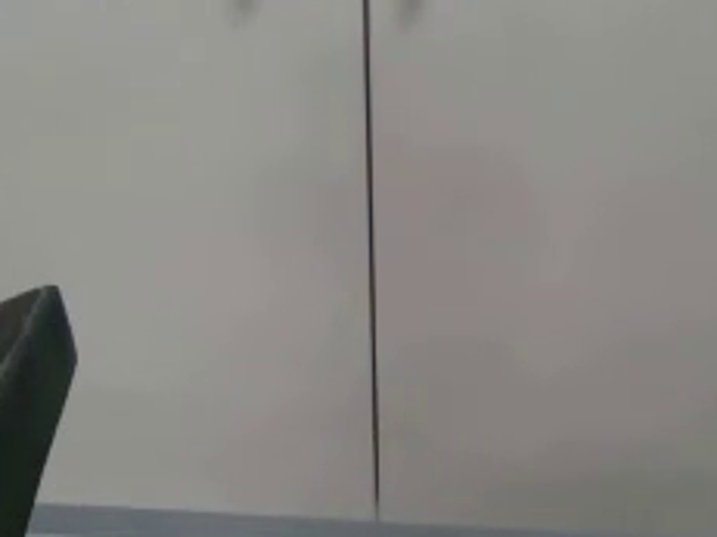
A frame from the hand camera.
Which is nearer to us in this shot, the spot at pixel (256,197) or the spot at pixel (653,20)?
The spot at pixel (653,20)
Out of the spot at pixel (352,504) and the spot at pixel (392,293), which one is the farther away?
The spot at pixel (352,504)
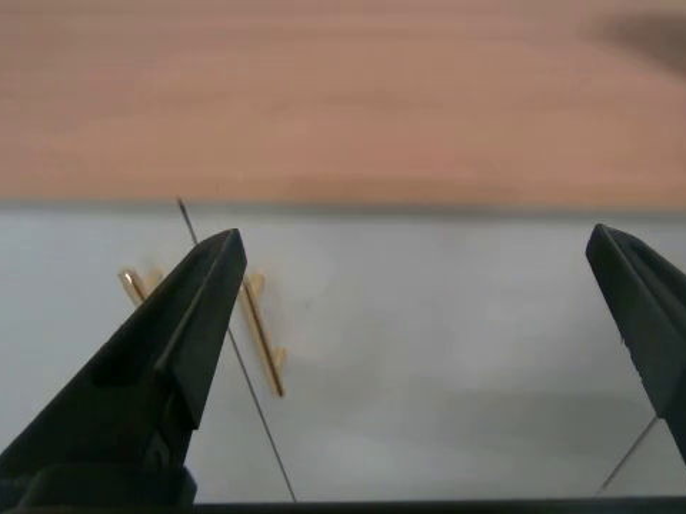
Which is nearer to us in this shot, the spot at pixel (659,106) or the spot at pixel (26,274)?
The spot at pixel (659,106)
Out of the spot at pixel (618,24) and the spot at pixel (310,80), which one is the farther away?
The spot at pixel (618,24)
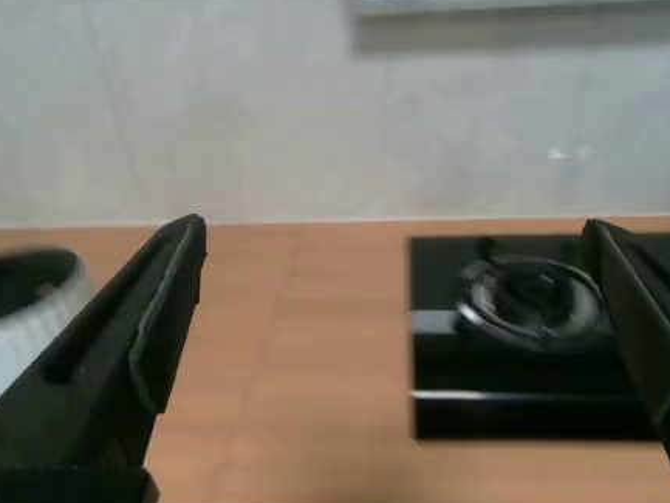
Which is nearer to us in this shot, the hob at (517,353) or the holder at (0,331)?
The holder
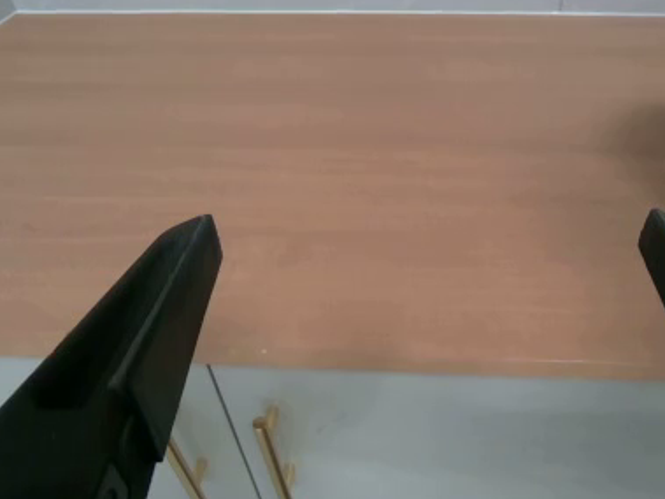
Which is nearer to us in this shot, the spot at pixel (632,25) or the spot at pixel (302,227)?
The spot at pixel (302,227)
